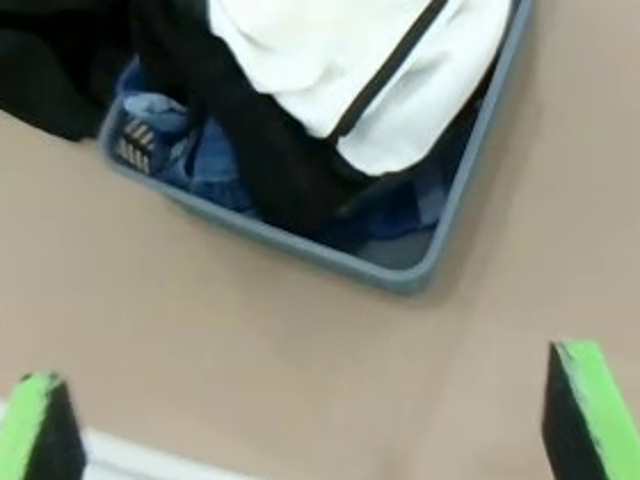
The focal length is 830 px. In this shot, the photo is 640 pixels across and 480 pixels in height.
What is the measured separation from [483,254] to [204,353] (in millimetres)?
211

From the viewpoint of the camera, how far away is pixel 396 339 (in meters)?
0.577

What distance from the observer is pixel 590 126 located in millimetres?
589

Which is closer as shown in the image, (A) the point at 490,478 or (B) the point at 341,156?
(B) the point at 341,156

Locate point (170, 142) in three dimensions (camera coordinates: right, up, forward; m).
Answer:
(-0.096, 0.061, 0.523)

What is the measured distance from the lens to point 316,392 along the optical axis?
0.577 m

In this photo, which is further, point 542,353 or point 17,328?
point 17,328

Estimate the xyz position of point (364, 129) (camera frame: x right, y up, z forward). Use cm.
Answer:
(2.6, 6.4, 47.7)

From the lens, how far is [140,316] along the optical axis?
2.000ft

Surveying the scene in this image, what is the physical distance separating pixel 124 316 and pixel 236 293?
88 mm

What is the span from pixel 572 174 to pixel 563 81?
74mm

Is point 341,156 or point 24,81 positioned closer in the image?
point 341,156

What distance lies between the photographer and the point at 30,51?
638 millimetres

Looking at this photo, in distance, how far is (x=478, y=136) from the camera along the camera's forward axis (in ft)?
1.551

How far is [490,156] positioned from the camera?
0.596 metres

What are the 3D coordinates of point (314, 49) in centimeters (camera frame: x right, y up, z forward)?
(-0.4, 10.8, 46.5)

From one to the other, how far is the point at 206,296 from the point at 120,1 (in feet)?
0.798

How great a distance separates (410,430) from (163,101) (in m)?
0.274

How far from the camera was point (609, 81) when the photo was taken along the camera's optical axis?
0.594m

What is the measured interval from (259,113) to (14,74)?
29.4cm

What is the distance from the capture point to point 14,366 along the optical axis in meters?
0.616

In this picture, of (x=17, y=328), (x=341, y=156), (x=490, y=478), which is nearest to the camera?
(x=341, y=156)

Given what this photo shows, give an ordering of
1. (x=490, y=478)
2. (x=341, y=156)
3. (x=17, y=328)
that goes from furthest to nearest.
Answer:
(x=17, y=328) → (x=490, y=478) → (x=341, y=156)
